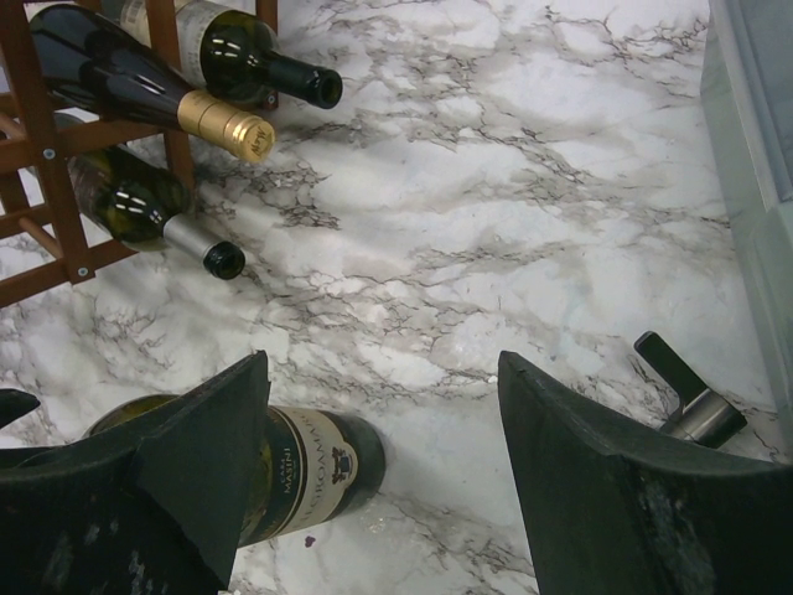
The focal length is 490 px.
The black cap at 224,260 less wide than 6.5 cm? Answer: yes
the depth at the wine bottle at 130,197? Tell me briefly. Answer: Roughly 39.1 cm.
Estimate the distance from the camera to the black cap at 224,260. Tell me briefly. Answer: Estimated at 36.0 cm.
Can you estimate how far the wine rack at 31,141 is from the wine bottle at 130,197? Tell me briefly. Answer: Best guess: 7.2 cm.
